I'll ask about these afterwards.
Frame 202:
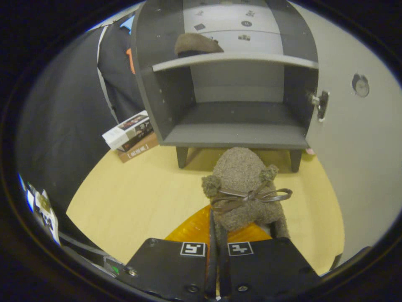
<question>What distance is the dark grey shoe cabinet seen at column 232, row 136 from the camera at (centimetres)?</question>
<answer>29.1 cm</answer>
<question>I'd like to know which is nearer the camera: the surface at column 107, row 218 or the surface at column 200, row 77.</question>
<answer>the surface at column 107, row 218</answer>
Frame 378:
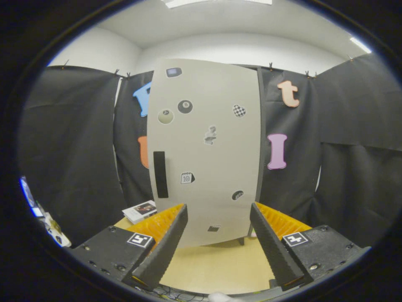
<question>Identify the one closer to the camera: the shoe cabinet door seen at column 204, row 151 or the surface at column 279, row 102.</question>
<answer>the shoe cabinet door seen at column 204, row 151</answer>
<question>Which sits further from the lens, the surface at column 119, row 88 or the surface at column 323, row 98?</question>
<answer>the surface at column 119, row 88</answer>
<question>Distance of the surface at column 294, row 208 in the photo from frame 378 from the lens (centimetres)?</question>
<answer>100.1 cm</answer>
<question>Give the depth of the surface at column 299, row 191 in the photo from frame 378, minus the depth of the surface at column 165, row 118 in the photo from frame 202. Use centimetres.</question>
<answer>64.7 cm</answer>
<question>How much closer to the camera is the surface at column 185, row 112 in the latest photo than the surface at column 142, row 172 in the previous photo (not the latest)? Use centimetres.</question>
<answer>6.0 cm</answer>
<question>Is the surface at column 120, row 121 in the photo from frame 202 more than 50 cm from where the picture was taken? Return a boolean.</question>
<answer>true</answer>
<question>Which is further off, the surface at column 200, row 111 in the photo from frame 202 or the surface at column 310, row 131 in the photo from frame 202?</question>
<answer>the surface at column 200, row 111 in the photo from frame 202</answer>
